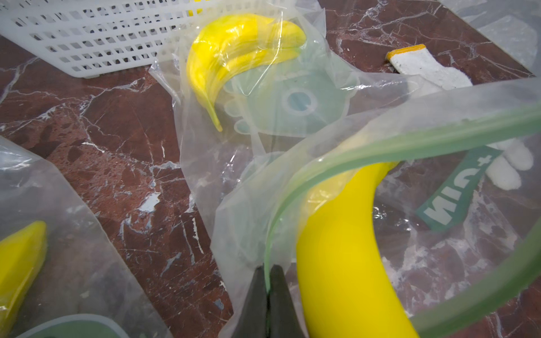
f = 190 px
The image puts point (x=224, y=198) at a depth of 177mm.
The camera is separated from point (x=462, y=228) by 193mm.
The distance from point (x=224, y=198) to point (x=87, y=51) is 223mm.
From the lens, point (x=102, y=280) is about 151mm away.
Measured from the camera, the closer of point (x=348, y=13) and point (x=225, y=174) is point (x=225, y=174).
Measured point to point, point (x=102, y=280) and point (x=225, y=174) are 126mm apart.
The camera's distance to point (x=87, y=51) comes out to 212mm.
